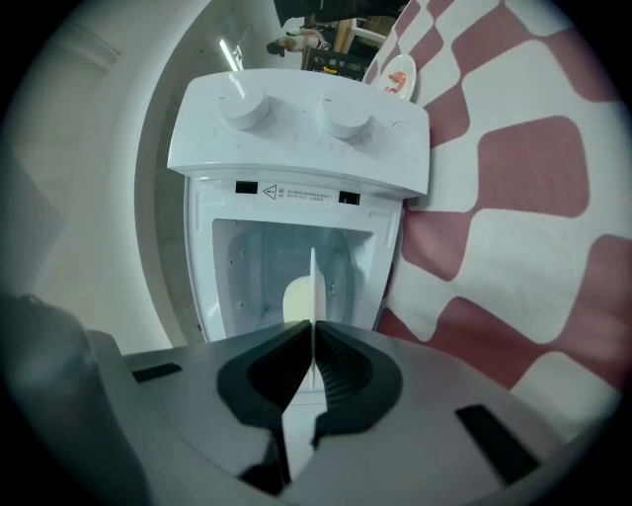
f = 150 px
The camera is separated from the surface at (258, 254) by 37.6cm.
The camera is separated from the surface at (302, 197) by 14.0cm.
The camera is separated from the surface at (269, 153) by 9.8cm.
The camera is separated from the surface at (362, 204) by 14.9cm.
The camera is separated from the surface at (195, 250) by 13.7cm.
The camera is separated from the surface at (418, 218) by 15.1cm.
